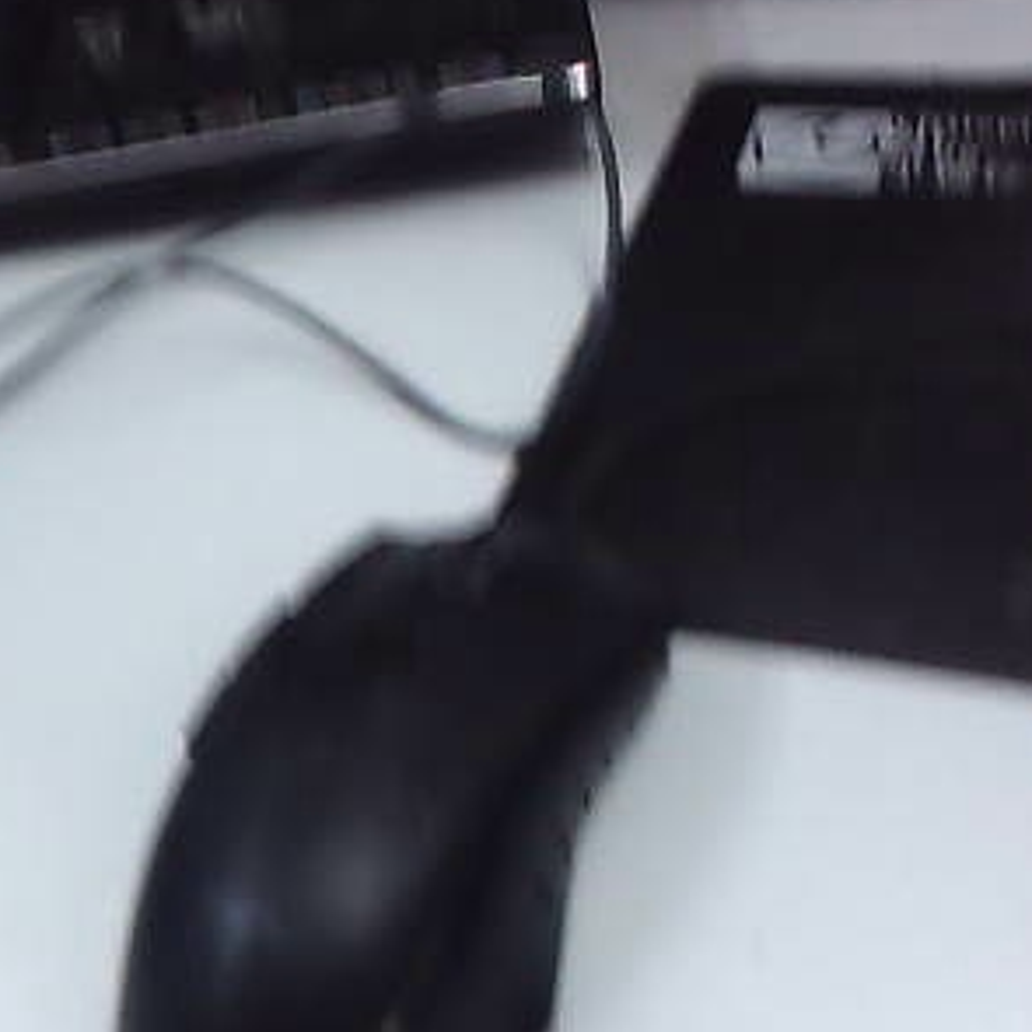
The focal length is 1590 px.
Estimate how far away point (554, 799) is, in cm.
23.5
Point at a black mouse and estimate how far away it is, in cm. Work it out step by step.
Location: (348, 918)
Opposite edges: (182, 773), (565, 894)
Apparent span = √((565 − 182)² + (894 − 773)²) = 402 px
Physical span ≈ 5.9 cm
Depth = focal length × physical span ÷ apparent span = 1590 × 5.9 ÷ 402 = 23.3 cm
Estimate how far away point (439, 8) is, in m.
0.395
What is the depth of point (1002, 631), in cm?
27.3
